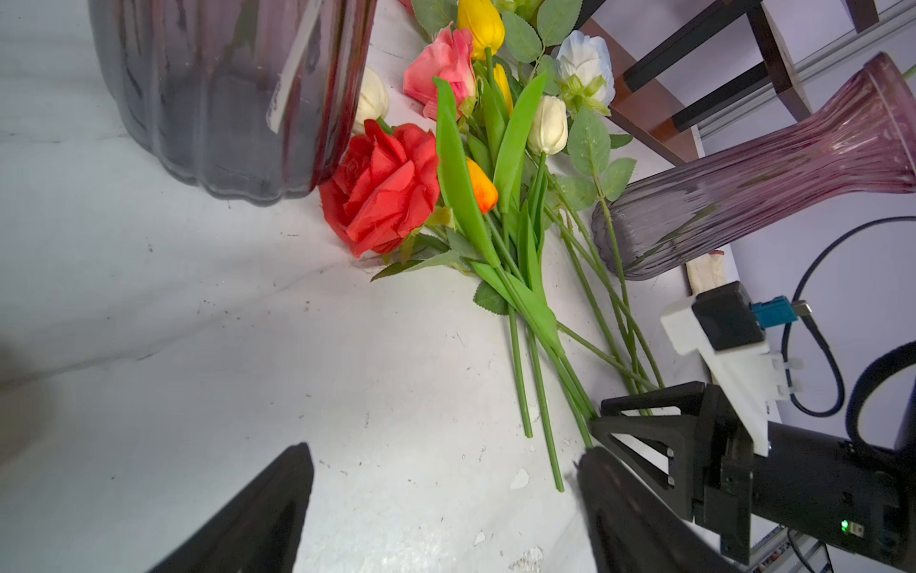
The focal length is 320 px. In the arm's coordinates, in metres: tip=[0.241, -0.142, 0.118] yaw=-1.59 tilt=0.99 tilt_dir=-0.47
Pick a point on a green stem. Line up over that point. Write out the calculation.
Green stem: at (532, 341)
Going straight down, the gripper lands at: (346, 445)
Gap right in the image ≈ 0.141 m
Gap up in the image ≈ 0.068 m
Image right, in the arm's axes = (cos(yaw), sin(yaw)) = (cos(-1.59), sin(-1.59)) = (-0.019, -1.000)
Image up, in the arm's axes = (-sin(yaw), cos(yaw)) = (1.000, -0.019)
Move = gap right × image right + gap up × image up = 0.141 × (-0.019, -1.000) + 0.068 × (1.000, -0.019) = (0.065, -0.142) m
New position = tip + move = (0.241, -0.142) + (0.065, -0.142) = (0.306, -0.284) m
Length of the move = √(0.065² + (-0.142)²) = 0.156 m
Already lined up (within 0.02 m)? 0.156 ≥ 0.02, so no
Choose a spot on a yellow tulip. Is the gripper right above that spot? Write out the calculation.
Yellow tulip: at (484, 189)
Going straight down, the gripper lands at: (346, 445)
Gap right in the image ≈ 0.065 m
Gap up in the image ≈ 0.153 m
Image right, in the arm's axes = (cos(yaw), sin(yaw)) = (cos(-1.59), sin(-1.59)) = (-0.019, -1.000)
Image up, in the arm's axes = (-sin(yaw), cos(yaw)) = (1.000, -0.019)
Move = gap right × image right + gap up × image up = 0.065 × (-0.019, -1.000) + 0.153 × (1.000, -0.019) = (0.152, -0.068) m
New position = tip + move = (0.241, -0.142) + (0.152, -0.068) = (0.393, -0.210) m
Length of the move = √(0.152² + (-0.068)²) = 0.167 m
Lined up (within 0.02 m)? 0.167 ≥ 0.02, so no
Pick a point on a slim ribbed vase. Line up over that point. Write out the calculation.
Slim ribbed vase: at (698, 206)
Going straight down, the gripper lands at: (346, 445)
Gap right in the image ≈ 0.265 m
Gap up in the image ≈ 0.179 m
Image right, in the arm's axes = (cos(yaw), sin(yaw)) = (cos(-1.59), sin(-1.59)) = (-0.019, -1.000)
Image up, in the arm's axes = (-sin(yaw), cos(yaw)) = (1.000, -0.019)
Move = gap right × image right + gap up × image up = 0.265 × (-0.019, -1.000) + 0.179 × (1.000, -0.019) = (0.174, -0.268) m
New position = tip + move = (0.241, -0.142) + (0.174, -0.268) = (0.415, -0.410) m
Length of the move = √(0.174² + (-0.268)²) = 0.320 m
Already lined up (within 0.02 m)? 0.320 ≥ 0.02, so no
